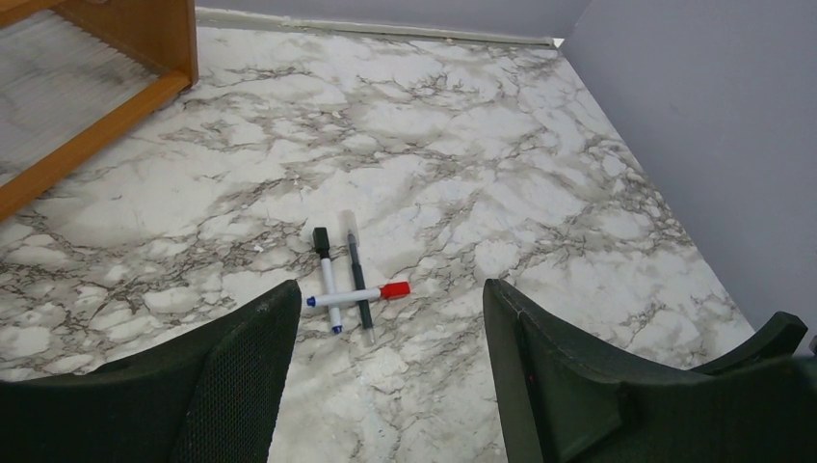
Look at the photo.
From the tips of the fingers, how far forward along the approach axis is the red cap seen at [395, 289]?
about 139 millimeters
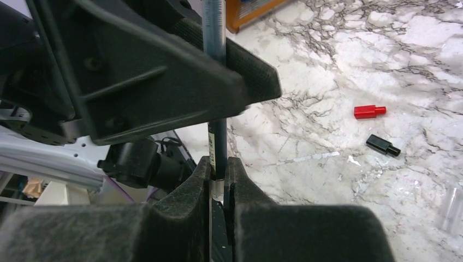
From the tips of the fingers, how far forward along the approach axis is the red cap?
about 119 millimeters
